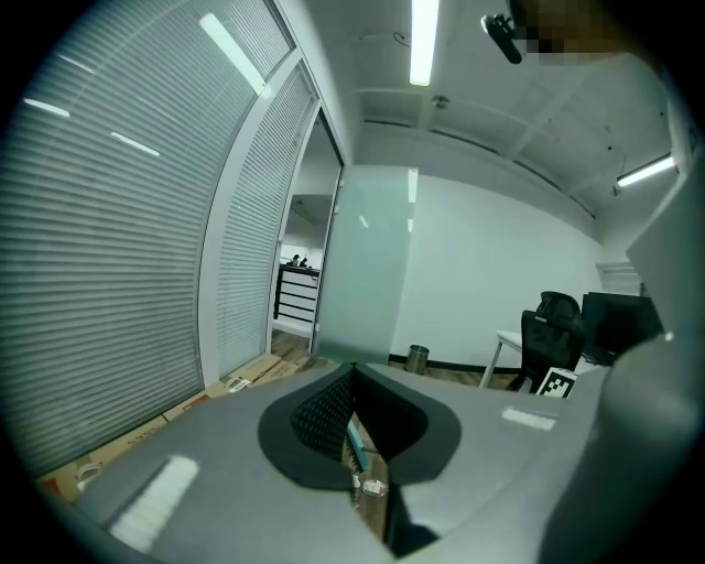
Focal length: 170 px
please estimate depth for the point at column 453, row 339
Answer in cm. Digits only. 183.7
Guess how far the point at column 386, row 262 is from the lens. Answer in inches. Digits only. 69.4
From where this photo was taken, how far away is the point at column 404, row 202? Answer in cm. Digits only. 173.9
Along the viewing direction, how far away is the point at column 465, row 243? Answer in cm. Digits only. 182.0
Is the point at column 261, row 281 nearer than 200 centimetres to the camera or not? yes
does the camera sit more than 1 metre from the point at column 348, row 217 yes
